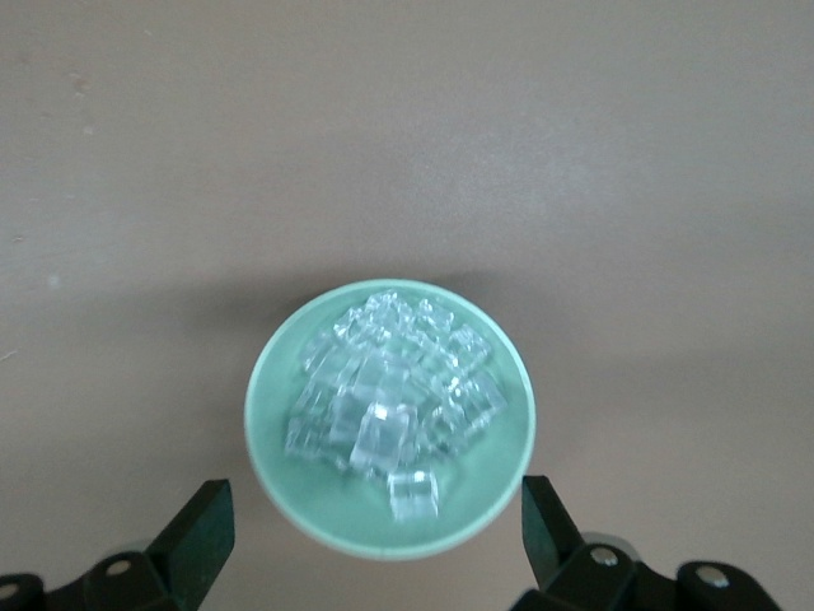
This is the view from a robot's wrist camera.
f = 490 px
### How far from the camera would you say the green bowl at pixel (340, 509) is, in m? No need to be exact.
approximately 0.24 m

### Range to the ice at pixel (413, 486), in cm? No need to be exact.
approximately 25 cm

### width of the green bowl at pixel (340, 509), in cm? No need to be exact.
approximately 13 cm

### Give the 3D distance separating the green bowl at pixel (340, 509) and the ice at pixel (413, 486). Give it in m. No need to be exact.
approximately 0.04 m

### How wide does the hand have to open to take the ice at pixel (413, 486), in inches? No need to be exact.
approximately 1 in

